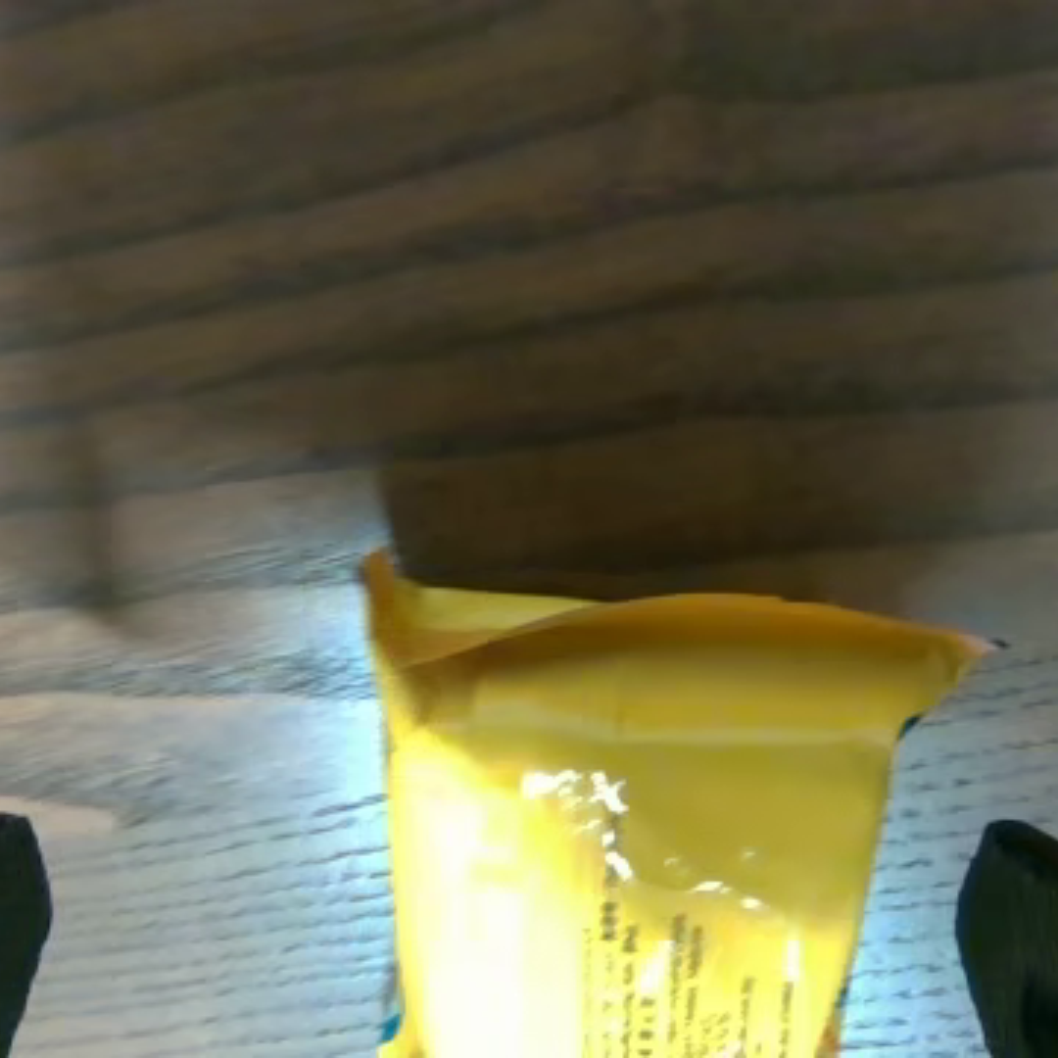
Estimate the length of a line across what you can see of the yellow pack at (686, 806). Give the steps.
True size ~ 4.9 cm
Edge pixels: (389, 806), (883, 806)
Size in the image = 883 - 389 = 494 px
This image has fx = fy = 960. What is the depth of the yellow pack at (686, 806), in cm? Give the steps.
Distance from the camera = focal length * true size / size in the image = 960 * 4.9 / 494 = 9.5 cm
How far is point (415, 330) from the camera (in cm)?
10.6
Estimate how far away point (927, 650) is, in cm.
9.0
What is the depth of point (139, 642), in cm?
12.1
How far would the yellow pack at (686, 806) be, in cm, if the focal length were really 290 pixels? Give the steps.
Distance from the camera = focal length * true size / size in the image = 290 * 4.9 / 494 = 2.9 cm
